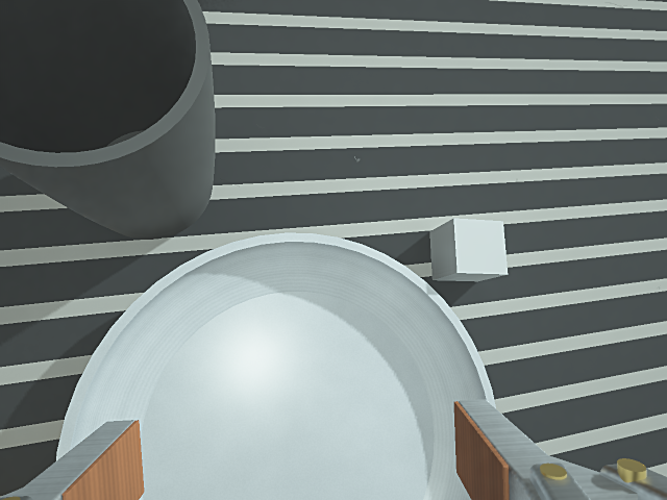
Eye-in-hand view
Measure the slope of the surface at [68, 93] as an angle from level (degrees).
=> 86
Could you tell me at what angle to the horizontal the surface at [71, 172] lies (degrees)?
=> 90
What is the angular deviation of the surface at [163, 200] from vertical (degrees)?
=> 3
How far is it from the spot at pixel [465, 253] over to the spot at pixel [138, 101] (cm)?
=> 19
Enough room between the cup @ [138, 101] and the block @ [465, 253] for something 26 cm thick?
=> No
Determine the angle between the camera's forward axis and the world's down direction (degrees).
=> 17
